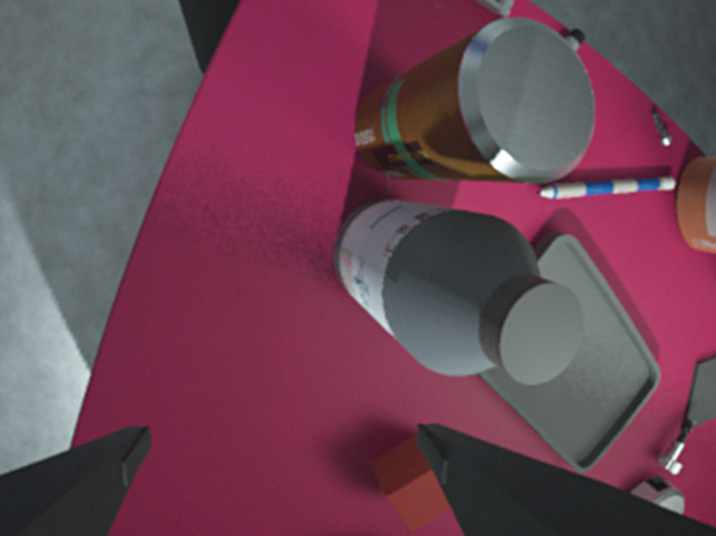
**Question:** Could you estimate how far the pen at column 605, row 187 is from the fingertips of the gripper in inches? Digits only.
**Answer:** 10.7

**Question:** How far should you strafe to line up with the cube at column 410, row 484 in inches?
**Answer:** right 2.9

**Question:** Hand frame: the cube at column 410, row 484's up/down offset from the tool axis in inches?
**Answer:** down 3.4

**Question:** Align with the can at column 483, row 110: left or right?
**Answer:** right

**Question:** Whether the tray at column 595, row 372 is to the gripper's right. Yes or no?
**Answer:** yes

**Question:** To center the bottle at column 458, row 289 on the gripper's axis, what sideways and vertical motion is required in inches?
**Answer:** right 2.1 / up 1.5

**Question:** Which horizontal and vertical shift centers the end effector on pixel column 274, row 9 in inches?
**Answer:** left 0.2 / up 7.1

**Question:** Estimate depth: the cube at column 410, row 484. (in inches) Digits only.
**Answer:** 10.2

